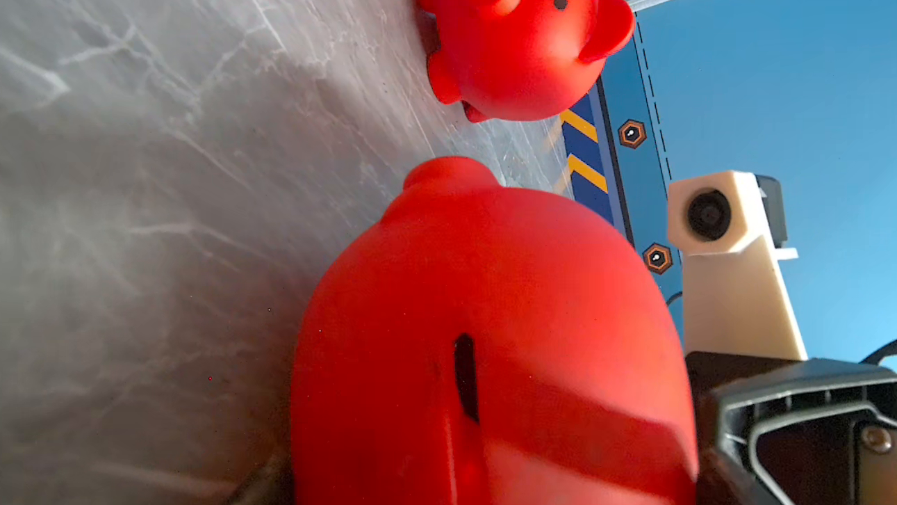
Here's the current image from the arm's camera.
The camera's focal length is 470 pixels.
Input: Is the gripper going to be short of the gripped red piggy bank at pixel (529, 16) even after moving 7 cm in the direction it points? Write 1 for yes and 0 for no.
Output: 1
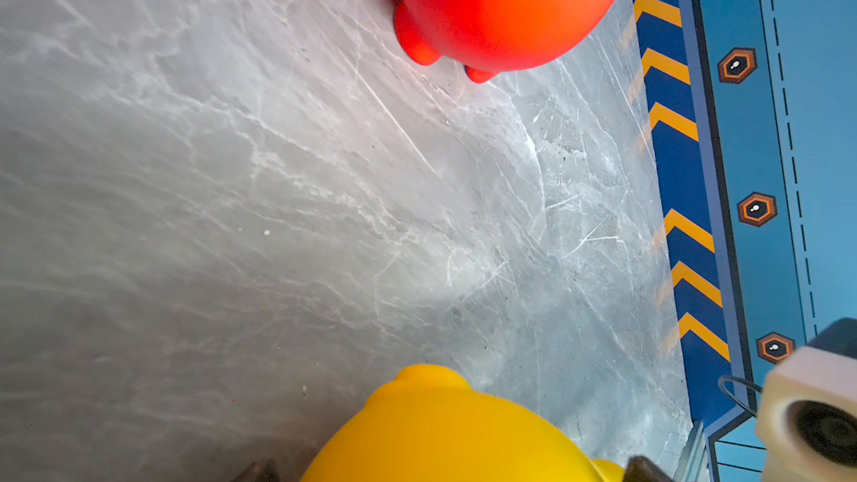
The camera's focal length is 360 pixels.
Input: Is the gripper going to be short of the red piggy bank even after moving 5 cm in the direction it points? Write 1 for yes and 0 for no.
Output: 1
